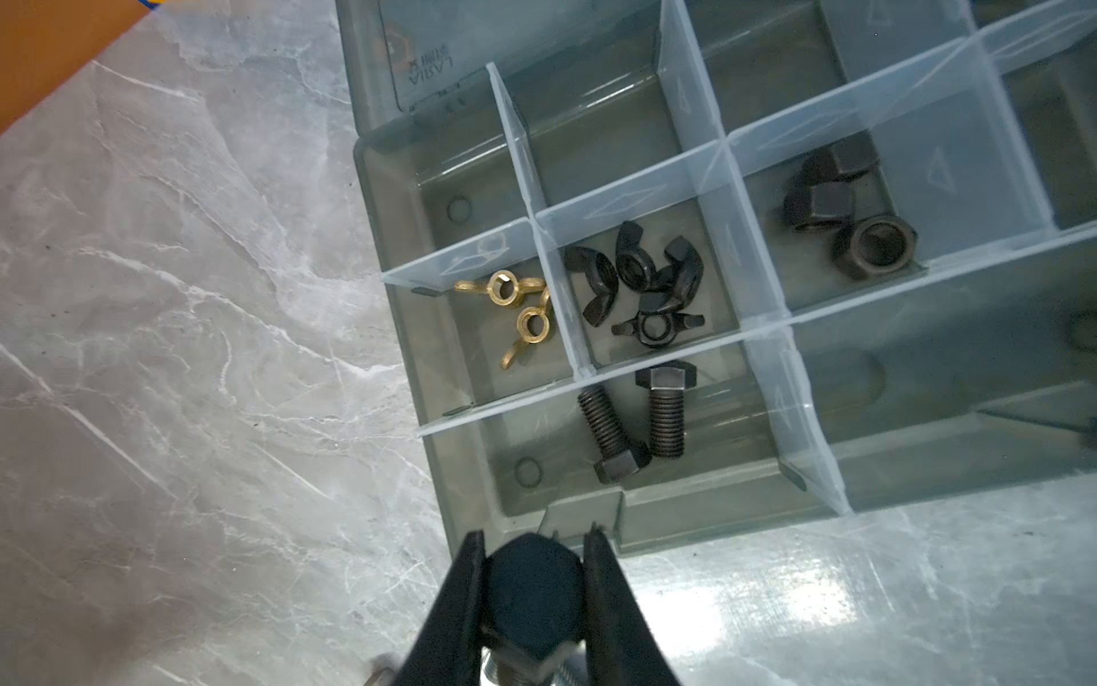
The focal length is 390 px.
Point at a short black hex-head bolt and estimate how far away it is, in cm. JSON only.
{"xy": [668, 379], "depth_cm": 16.9}
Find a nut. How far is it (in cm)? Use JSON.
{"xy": [817, 206], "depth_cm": 15.6}
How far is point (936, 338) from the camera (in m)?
0.17
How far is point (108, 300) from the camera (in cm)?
29.3
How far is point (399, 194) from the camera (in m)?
0.21
